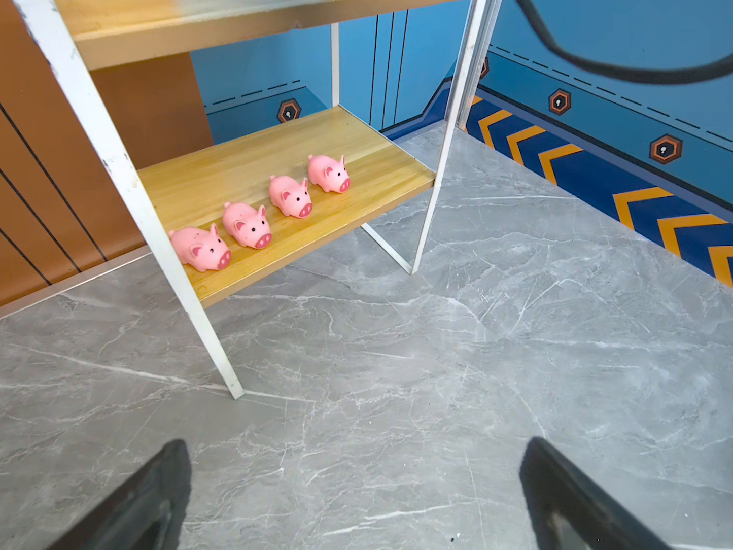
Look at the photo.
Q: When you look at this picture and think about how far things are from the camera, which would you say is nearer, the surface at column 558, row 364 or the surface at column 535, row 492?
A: the surface at column 535, row 492
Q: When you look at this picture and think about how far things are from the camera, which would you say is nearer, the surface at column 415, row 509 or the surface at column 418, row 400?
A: the surface at column 415, row 509
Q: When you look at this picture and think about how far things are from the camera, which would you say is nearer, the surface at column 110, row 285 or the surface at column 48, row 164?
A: the surface at column 48, row 164
